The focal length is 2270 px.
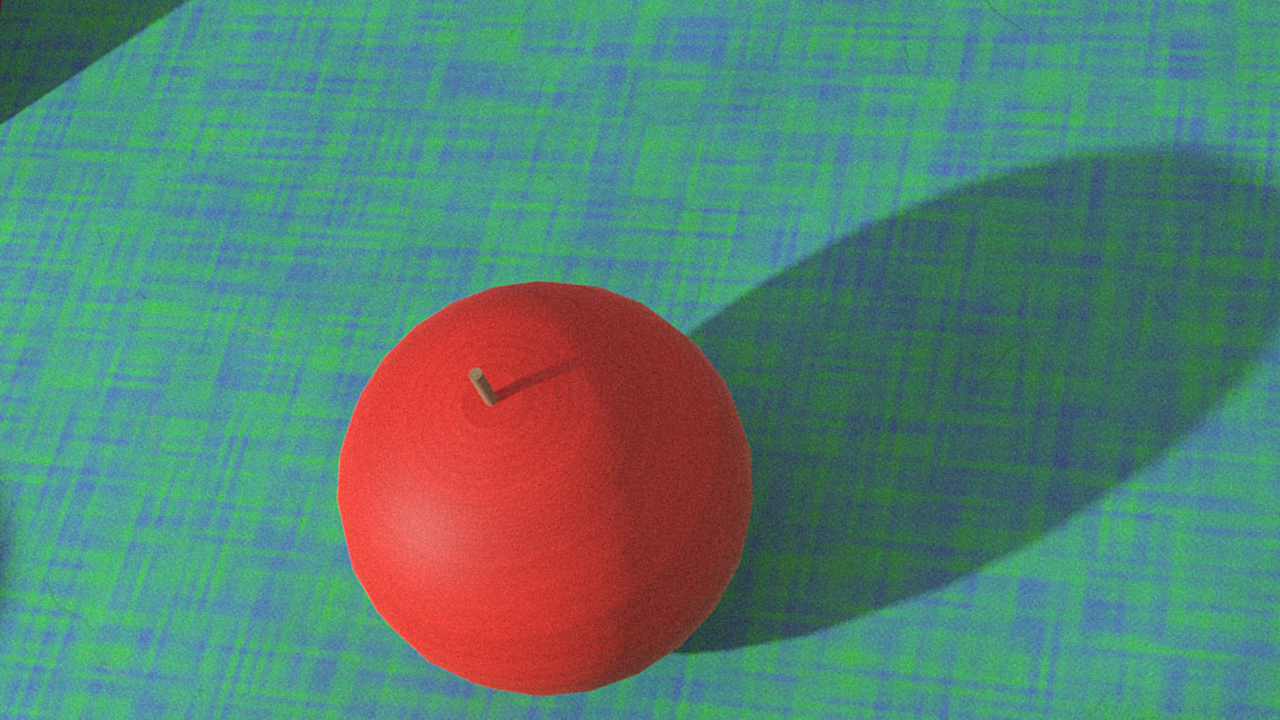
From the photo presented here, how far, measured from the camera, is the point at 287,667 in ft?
1.596

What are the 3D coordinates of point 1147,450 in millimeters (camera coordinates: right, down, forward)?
(104, 18, 464)

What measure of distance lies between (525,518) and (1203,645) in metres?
0.137

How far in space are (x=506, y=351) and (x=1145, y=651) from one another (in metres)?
0.138

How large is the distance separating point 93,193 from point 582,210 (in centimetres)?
12.7

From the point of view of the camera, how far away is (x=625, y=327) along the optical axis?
43.0cm

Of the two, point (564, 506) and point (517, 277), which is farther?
point (517, 277)

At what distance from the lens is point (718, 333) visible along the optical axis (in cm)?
50.1

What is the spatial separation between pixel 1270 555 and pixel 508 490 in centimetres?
15.3

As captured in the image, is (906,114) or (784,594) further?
(906,114)

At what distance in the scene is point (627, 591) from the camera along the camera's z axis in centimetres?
41.6

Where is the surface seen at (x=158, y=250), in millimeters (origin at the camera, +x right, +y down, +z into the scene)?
(-116, -26, 549)

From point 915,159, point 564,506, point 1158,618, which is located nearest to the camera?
point 564,506

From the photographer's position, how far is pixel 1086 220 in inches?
19.40

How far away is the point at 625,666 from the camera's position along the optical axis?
43.1cm

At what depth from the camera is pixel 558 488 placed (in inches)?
16.15

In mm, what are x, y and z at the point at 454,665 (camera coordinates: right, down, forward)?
(-35, 58, 432)

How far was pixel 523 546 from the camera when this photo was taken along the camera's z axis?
16.15 inches

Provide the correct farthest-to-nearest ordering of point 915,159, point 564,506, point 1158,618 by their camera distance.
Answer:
point 915,159 → point 1158,618 → point 564,506

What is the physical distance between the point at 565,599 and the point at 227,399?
0.141 metres

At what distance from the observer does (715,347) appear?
1.638ft

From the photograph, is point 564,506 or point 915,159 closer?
point 564,506
